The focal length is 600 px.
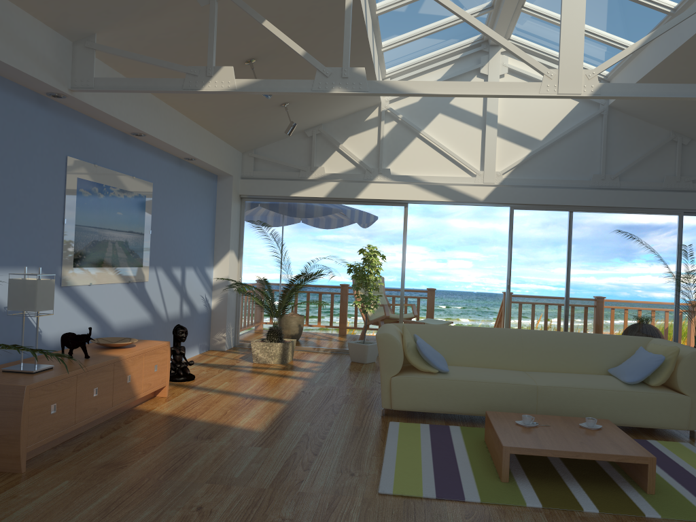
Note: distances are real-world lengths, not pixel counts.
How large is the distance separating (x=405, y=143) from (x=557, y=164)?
1.92 metres

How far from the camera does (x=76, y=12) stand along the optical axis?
145 inches

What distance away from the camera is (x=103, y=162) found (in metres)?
4.84

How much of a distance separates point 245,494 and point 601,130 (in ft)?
21.0

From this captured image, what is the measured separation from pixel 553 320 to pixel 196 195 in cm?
458

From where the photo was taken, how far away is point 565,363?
5051 mm

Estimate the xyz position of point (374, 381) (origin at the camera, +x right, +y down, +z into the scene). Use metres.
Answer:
(0.27, 1.20, 6.01)

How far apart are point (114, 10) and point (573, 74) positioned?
2868 millimetres

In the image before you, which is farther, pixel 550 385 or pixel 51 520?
pixel 550 385

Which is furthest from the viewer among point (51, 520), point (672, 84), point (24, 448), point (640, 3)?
point (640, 3)

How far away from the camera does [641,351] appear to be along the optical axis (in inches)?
189

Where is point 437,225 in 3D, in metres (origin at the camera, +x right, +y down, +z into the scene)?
(2.11, -0.82, 14.20)

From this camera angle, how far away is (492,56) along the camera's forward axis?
757 cm

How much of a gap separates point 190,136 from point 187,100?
1.93 feet

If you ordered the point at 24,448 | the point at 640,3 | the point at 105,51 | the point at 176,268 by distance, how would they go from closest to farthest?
the point at 24,448 < the point at 105,51 < the point at 640,3 < the point at 176,268

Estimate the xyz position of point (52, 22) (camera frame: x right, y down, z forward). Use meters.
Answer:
(-1.81, -1.47, 3.70)

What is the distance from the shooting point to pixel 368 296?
7.17m

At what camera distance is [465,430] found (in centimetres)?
430

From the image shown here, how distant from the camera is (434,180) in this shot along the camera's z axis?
764 cm

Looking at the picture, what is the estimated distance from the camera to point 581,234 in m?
7.47

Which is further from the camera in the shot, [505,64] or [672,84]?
[505,64]

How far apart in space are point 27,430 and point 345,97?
5074mm

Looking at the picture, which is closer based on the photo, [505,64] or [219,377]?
[219,377]
